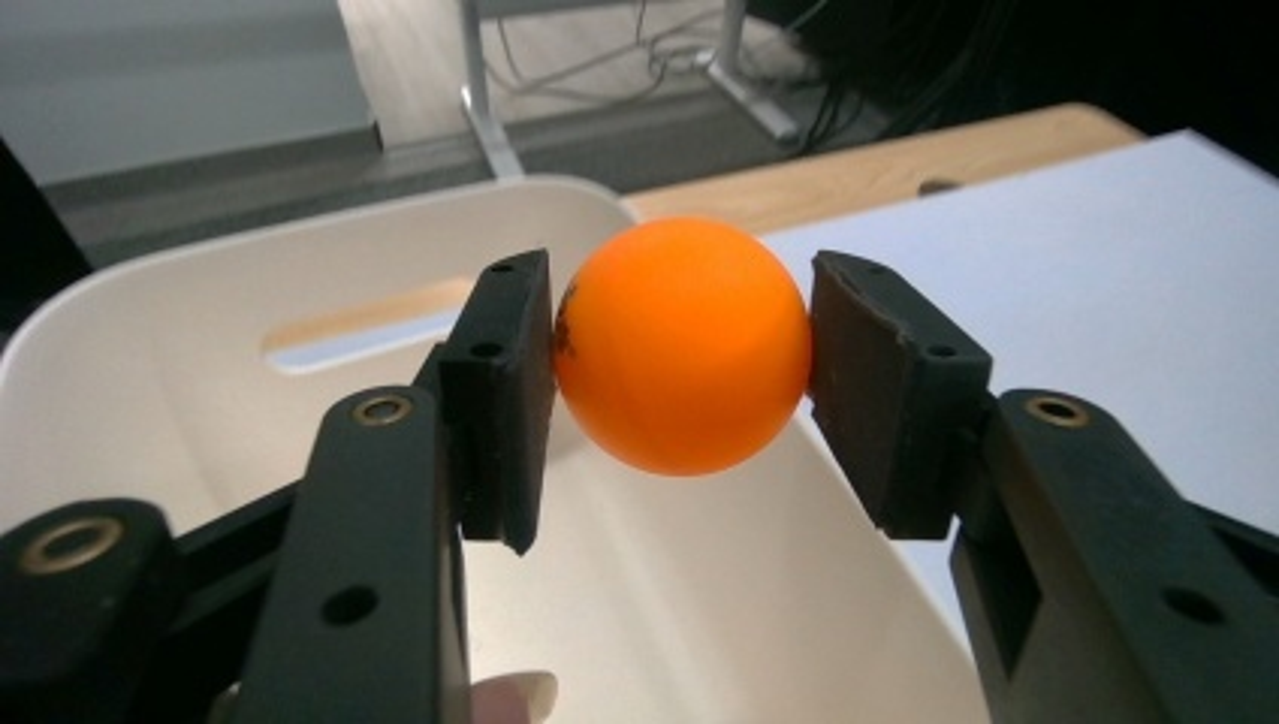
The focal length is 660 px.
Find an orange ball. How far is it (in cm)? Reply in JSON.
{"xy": [683, 345], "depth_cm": 10.4}
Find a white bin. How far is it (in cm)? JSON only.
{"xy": [182, 363], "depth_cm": 21.9}
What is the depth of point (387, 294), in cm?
23.9
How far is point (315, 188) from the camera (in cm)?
156.4
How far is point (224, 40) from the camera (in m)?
1.419
